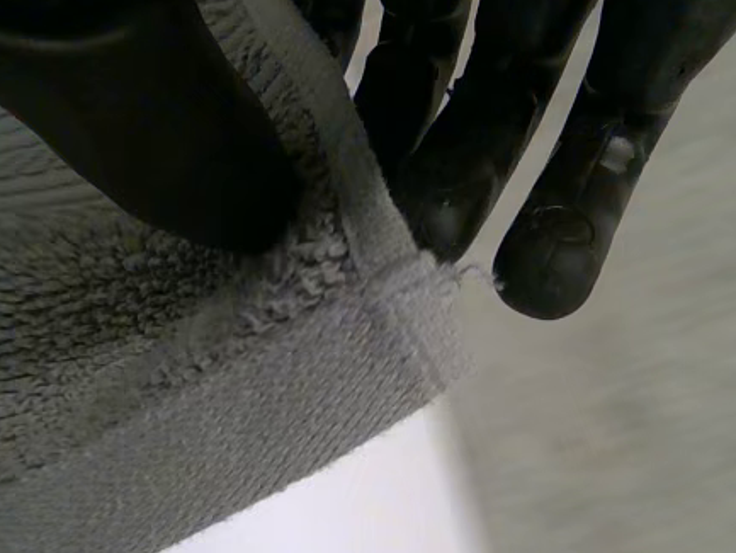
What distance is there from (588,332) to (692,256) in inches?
3.74

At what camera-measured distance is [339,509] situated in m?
0.427

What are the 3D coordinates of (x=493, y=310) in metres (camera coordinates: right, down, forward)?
(0.108, 0.030, 0.583)

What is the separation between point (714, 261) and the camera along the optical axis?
19.87 inches

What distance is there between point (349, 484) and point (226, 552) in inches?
5.16

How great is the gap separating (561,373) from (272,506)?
288mm

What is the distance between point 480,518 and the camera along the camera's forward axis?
592 mm

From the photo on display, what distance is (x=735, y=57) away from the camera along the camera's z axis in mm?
497

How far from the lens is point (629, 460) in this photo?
53.4cm

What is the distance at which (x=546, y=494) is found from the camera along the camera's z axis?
1.854 ft

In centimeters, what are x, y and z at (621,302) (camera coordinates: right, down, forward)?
(19.9, 2.1, 53.5)

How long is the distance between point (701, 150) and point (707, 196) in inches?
1.34

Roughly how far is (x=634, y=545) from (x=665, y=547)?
2.3 cm

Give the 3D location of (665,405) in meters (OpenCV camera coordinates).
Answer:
(0.230, 0.100, 0.521)

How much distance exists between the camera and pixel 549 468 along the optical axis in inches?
22.17

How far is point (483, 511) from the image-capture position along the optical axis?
1.938ft

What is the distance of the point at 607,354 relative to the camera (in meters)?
0.541

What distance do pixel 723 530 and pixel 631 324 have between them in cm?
16.8
